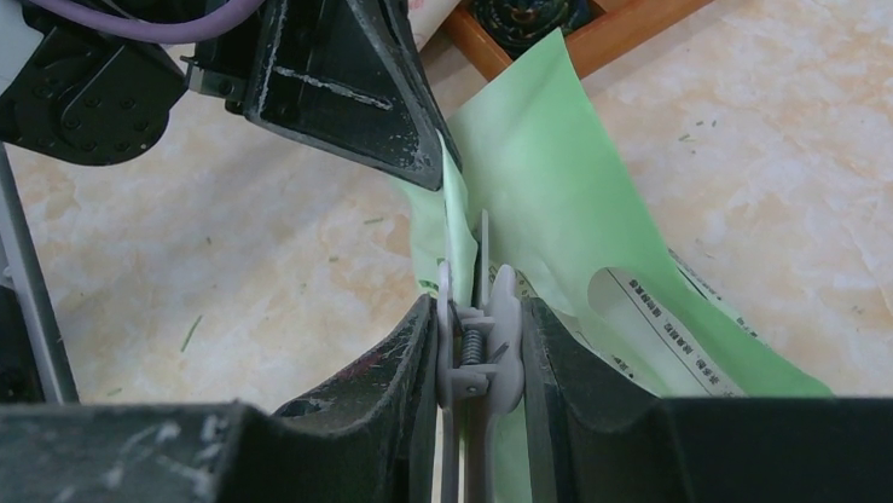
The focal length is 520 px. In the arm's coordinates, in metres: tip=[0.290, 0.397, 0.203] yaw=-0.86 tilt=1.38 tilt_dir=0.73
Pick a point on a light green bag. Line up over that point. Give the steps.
Light green bag: at (545, 177)
Spot straight below the gripper: (489, 313)
Gap right in the image ≈ 0.019 m
Gap up in the image ≈ 0.071 m
Image right, in the arm's axes = (cos(yaw), sin(yaw)) = (cos(-0.86), sin(-0.86)) = (0.652, -0.758)
Image up, in the arm's axes = (-sin(yaw), cos(yaw)) = (0.758, 0.652)
Move = gap right * image right + gap up * image up = 0.019 * (0.652, -0.758) + 0.071 * (0.758, 0.652) = (0.066, 0.032) m
New position = tip + move = (0.290, 0.397) + (0.066, 0.032) = (0.356, 0.429) m
Length of the move = sqrt(0.066^2 + 0.032^2) = 0.073 m
Lined up before the move (within 0.02 m)? 0.073 >= 0.02, so no
